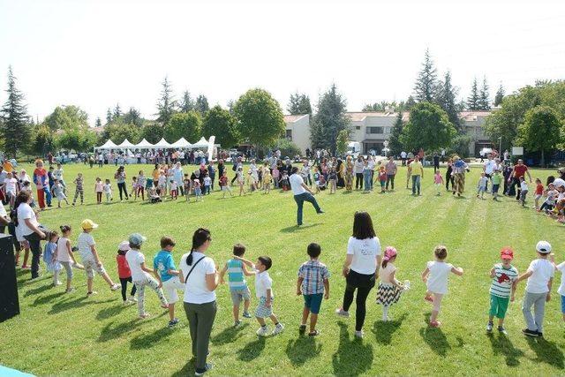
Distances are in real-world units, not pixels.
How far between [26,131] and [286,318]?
73050mm

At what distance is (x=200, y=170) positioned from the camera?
23.5 metres

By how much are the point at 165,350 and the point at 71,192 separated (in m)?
22.7

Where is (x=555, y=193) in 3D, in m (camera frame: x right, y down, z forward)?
(10.36, 0.20, 16.66)

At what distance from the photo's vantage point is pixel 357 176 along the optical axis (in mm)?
23984

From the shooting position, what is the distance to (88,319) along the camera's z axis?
7.68 metres

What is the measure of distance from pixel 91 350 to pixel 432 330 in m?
5.18

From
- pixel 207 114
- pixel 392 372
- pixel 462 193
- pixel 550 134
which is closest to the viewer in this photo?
pixel 392 372

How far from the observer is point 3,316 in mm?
7750

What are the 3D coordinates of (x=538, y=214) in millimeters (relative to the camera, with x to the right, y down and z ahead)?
(9732, 1008, 16734)

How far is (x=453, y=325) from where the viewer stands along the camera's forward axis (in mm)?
6973

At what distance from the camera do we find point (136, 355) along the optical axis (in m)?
6.31

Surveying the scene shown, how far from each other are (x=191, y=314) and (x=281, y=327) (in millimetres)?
1823

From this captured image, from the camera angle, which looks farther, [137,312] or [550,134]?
[550,134]

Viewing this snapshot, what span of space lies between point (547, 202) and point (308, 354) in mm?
14674

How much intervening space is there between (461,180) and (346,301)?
644 inches

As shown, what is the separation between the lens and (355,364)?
589 cm

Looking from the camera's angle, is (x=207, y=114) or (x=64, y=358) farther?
(x=207, y=114)

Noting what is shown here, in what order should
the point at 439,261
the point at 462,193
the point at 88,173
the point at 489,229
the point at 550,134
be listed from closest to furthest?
the point at 439,261 < the point at 489,229 < the point at 462,193 < the point at 88,173 < the point at 550,134

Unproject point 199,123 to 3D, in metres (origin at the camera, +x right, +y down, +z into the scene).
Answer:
(-12.99, -10.17, 68.44)

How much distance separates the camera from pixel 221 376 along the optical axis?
569cm

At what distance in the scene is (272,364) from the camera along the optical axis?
5.94 metres
